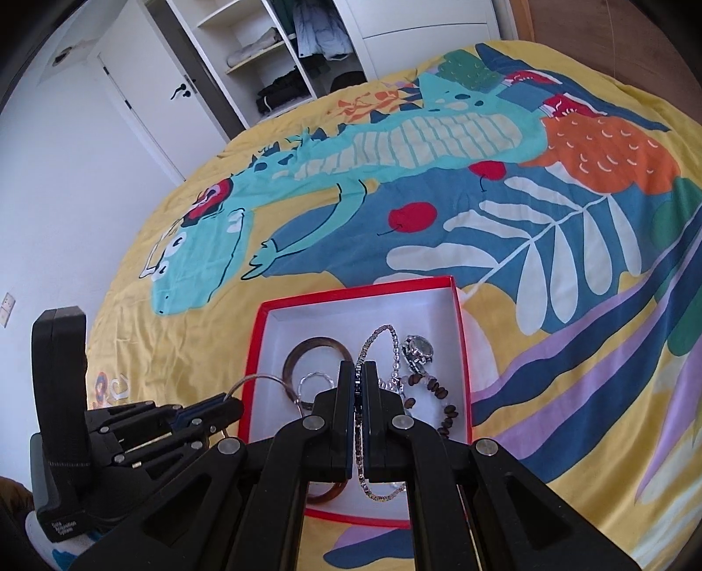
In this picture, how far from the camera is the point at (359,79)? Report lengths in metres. Roughly 1.268 m from the viewpoint.
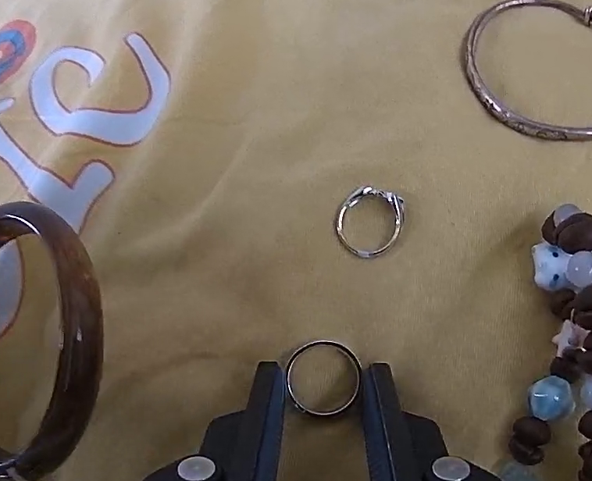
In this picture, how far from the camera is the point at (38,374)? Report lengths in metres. Roughly 0.140 m from the viewpoint.
